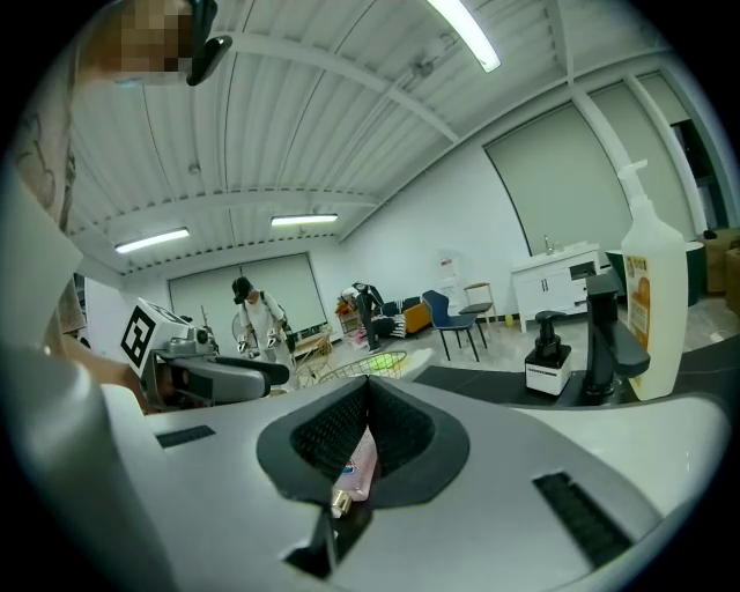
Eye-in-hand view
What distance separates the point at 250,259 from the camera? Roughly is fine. 3.60 m from the camera.
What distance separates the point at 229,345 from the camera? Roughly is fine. 3.18 m from the camera.
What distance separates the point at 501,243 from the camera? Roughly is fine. 2.10 m from the camera.
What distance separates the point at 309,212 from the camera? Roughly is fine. 3.28 m from the camera.
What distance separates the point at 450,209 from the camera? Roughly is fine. 2.56 m from the camera.
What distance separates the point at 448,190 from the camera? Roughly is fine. 2.50 m from the camera.
